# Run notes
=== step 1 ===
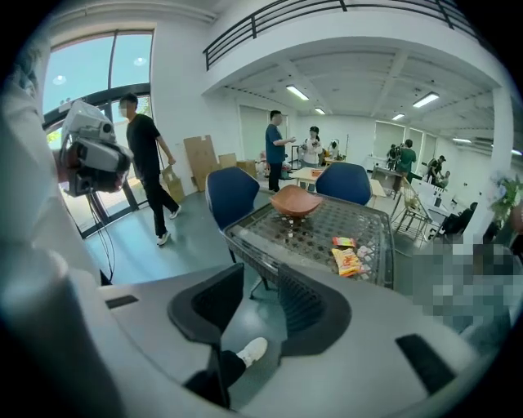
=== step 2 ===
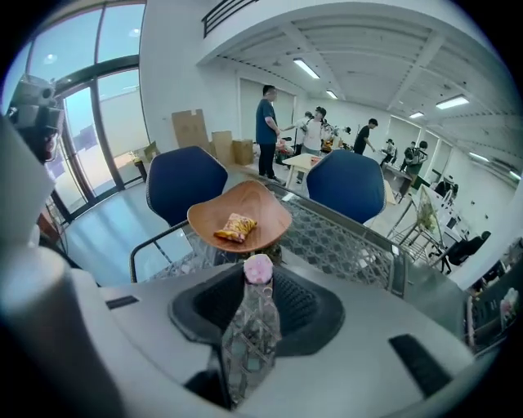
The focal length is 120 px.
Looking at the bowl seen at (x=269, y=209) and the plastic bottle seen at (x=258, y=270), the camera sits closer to the plastic bottle.
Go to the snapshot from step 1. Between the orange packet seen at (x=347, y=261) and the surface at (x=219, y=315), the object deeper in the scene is the orange packet seen at (x=347, y=261).
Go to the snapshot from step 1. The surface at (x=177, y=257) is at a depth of 1.27 m.
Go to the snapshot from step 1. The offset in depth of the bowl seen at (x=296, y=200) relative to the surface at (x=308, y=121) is -4.78 m.
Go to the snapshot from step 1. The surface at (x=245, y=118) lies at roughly 3.63 m from the camera.
